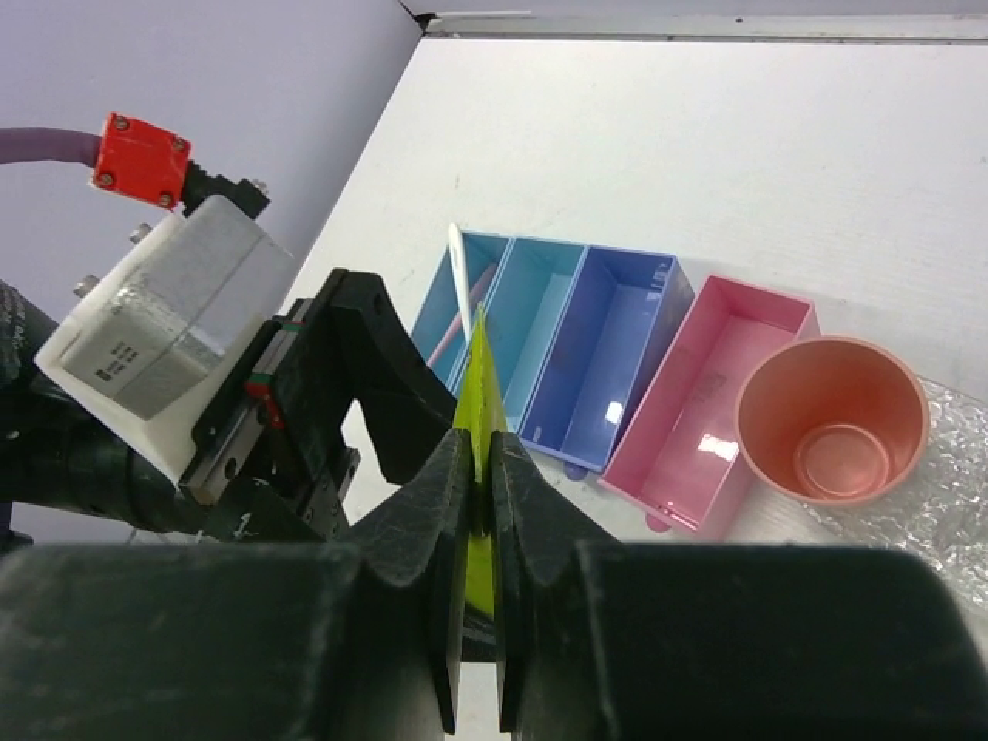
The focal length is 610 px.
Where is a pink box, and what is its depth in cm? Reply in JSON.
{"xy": [709, 395], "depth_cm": 46.4}
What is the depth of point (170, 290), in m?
0.128
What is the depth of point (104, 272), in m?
0.690
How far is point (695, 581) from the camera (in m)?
0.032
